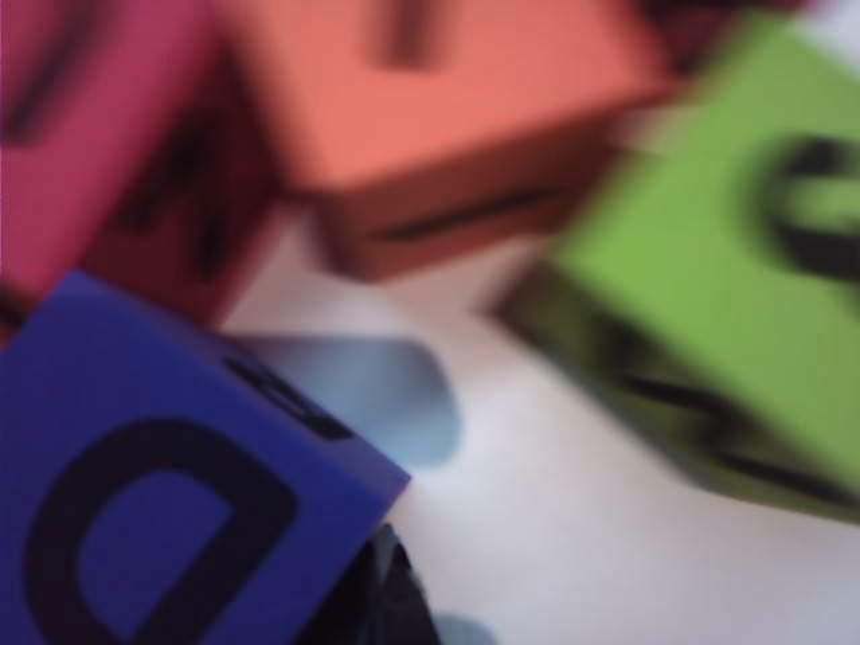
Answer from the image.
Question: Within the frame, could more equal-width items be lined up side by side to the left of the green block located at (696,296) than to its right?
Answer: Yes.

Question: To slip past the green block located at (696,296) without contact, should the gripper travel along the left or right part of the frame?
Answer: Left.

